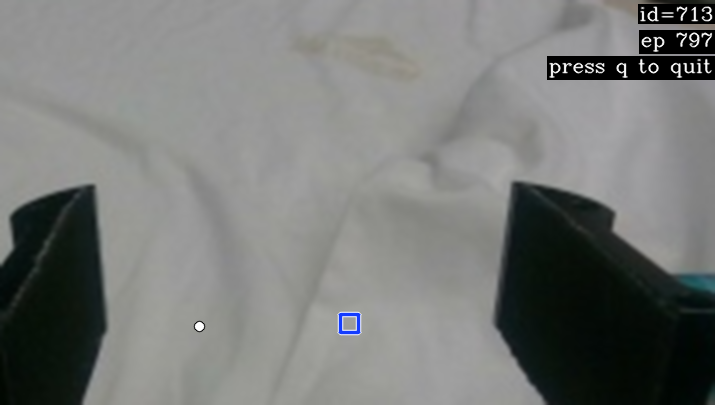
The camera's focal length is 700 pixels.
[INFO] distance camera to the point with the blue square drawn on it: 22.3 cm
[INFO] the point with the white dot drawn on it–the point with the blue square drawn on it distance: 4.9 cm
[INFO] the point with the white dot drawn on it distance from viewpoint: 22.1 cm
